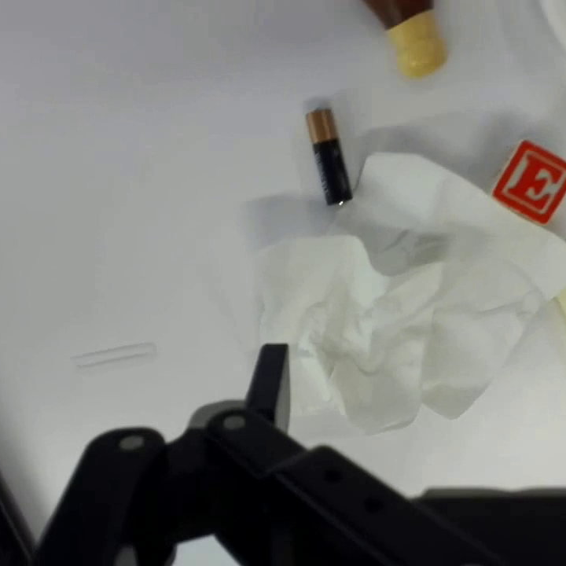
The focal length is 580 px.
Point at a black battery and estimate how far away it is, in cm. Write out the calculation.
Pixel: (331, 162)
Edge pixels: (316, 106), (341, 203)
Size in pixels = sqrt((341 - 316)^2 + (203 - 106)^2) = 100 px
Physical size: about 5.1 cm
Distance = focal length * physical size / size in pixels = 580 * 5.1 / 100 = 29.6 cm
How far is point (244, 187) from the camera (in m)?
0.320
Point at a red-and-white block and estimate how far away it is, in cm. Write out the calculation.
Pixel: (534, 181)
Edge pixels: (516, 212), (552, 153)
Size in pixels = sqrt((552 - 516)^2 + (212 - 153)^2) = 69 px
Physical size: about 3.0 cm
Distance = focal length * physical size / size in pixels = 580 * 3.0 / 69 = 25.2 cm
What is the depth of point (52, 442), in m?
0.385
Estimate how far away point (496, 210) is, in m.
0.278
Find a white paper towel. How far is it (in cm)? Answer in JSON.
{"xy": [413, 307], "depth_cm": 30.6}
